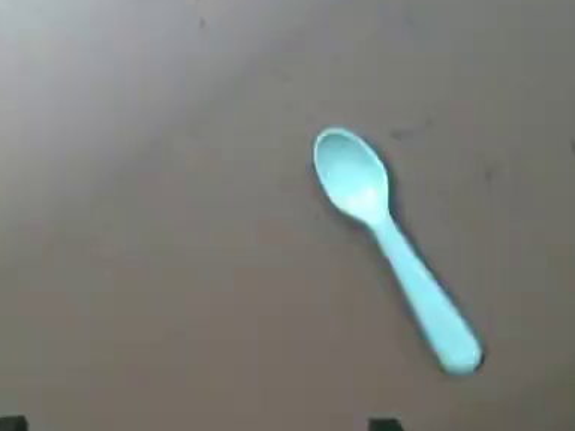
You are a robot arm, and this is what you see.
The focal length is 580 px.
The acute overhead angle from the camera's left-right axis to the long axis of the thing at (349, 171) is 56 degrees.
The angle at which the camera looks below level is 75 degrees.
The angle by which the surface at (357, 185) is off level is 3 degrees.
